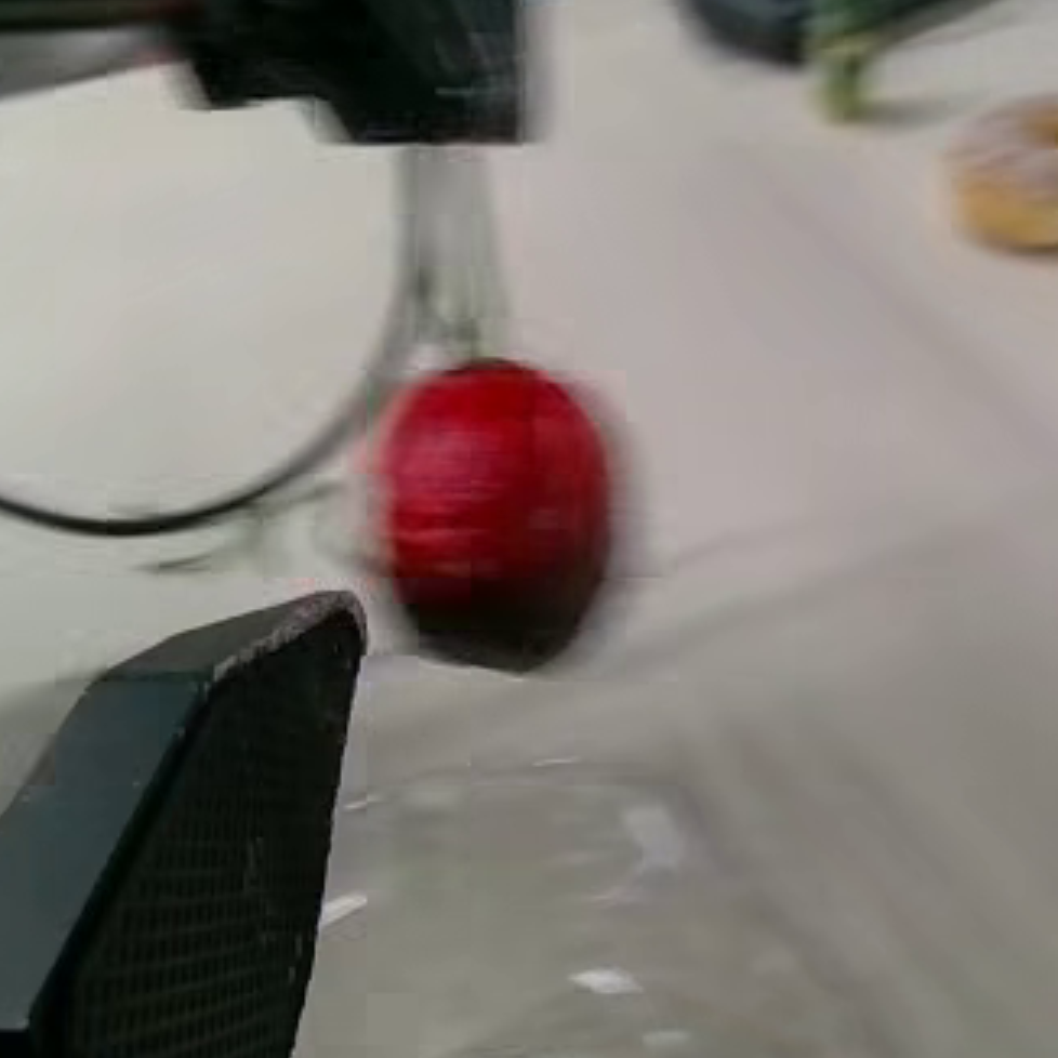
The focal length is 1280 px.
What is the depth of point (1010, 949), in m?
0.294
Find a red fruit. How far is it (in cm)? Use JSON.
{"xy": [494, 475], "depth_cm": 10.9}
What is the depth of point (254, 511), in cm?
42.1
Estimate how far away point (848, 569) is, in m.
0.390
